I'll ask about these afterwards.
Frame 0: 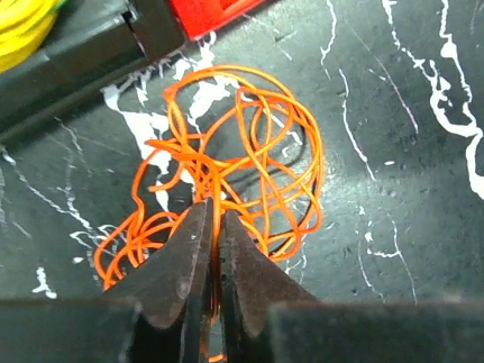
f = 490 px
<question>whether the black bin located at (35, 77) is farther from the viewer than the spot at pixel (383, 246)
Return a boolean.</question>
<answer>false</answer>
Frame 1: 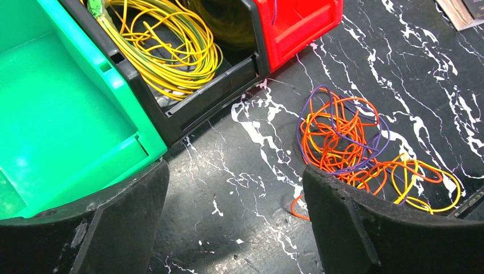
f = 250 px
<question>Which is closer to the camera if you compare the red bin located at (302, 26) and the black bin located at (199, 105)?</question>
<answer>the black bin</answer>
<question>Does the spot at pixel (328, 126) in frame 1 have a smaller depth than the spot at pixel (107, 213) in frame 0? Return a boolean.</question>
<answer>false</answer>
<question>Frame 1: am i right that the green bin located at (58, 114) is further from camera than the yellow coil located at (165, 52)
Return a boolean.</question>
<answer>false</answer>
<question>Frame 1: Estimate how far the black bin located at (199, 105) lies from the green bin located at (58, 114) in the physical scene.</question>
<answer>approx. 12.8 cm</answer>
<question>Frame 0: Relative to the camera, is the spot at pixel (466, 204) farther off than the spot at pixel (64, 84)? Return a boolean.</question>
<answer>true</answer>
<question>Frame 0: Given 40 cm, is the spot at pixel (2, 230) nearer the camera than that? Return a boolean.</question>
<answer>true</answer>
